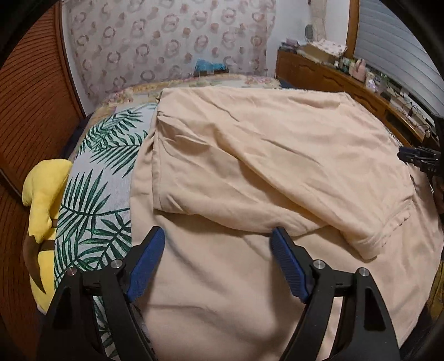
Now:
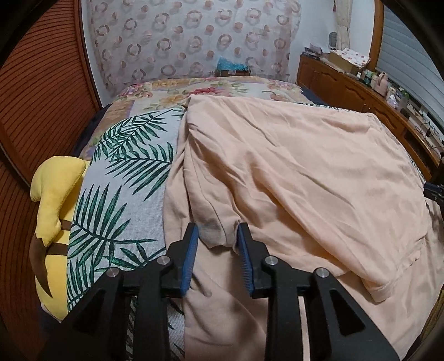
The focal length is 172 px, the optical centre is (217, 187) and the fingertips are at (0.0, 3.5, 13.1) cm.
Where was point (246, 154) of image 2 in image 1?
[210, 129]
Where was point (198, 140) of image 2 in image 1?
[166, 123]
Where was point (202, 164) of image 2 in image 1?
[166, 141]
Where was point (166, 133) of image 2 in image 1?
[142, 123]
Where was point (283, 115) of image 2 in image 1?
[249, 97]
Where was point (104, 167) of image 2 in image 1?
[88, 157]
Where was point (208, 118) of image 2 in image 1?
[177, 105]
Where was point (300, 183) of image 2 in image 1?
[264, 148]
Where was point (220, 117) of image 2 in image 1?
[189, 103]
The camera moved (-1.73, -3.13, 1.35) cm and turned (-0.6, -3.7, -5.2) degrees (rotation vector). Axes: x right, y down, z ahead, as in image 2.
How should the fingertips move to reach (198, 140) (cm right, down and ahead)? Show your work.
In image 1: (166, 123)
Lens distortion: too large to triangulate
Estimated depth ~ 15.6 cm
Right of the camera = (x - centre x) * depth / focal length = (198 - 217) * 15.6 / 172 = -1.7 cm
Down from the camera = (y - centre y) * depth / focal length = (140 - 187) * 15.6 / 172 = -4.3 cm
From the fingertips = (right, down, depth) - fingertips = (-1.7, -4.3, 15.6) - (0.0, 3.5, 13.1) = (-1.7, -7.8, 2.5) cm
Between the fingers? no
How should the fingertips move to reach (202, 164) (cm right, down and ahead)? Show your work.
In image 1: (166, 141)
Lens distortion: too large to triangulate
Estimated depth ~ 14.8 cm
Right of the camera = (x - centre x) * depth / focal length = (202 - 217) * 14.8 / 172 = -1.3 cm
Down from the camera = (y - centre y) * depth / focal length = (164 - 187) * 14.8 / 172 = -2.0 cm
From the fingertips = (right, down, depth) - fingertips = (-1.3, -2.0, 14.8) - (0.0, 3.5, 13.1) = (-1.3, -5.5, 1.7) cm
Between the fingers? no
